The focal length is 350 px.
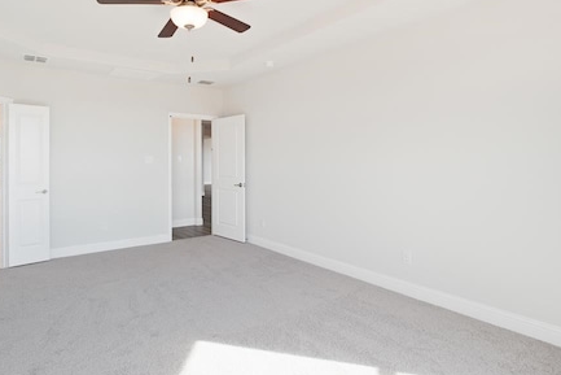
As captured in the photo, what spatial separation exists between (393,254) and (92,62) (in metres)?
4.24

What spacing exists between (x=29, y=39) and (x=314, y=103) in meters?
3.46

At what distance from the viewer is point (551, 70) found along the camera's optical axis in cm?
274

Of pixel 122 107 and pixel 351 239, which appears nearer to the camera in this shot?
pixel 351 239

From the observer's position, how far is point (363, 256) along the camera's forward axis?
4.07 meters

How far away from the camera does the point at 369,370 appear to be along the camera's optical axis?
2397 mm

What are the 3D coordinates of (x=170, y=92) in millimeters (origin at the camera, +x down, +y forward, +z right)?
(-1562, 5395, -1827)

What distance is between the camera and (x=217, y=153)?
232 inches

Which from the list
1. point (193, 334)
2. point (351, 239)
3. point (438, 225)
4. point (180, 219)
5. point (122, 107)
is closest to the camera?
point (193, 334)

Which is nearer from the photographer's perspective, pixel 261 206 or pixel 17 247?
pixel 17 247

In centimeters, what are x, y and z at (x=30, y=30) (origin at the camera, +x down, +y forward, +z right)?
(-168, 326, -269)

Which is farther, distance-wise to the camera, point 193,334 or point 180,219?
point 180,219

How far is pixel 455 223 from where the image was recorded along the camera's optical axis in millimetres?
3324

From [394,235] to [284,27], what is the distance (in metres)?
2.46

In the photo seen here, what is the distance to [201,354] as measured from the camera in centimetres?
242

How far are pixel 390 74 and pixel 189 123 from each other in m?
4.49

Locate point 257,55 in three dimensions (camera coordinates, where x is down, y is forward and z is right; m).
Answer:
(-1.67, 4.24, -0.31)

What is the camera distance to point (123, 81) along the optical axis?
16.1 feet

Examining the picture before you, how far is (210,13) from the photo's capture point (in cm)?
256

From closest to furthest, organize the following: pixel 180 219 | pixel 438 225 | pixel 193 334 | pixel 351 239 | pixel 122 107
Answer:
pixel 193 334
pixel 438 225
pixel 351 239
pixel 122 107
pixel 180 219

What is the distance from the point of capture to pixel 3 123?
3.83 meters

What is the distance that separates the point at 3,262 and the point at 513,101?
555cm

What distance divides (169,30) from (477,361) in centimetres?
336
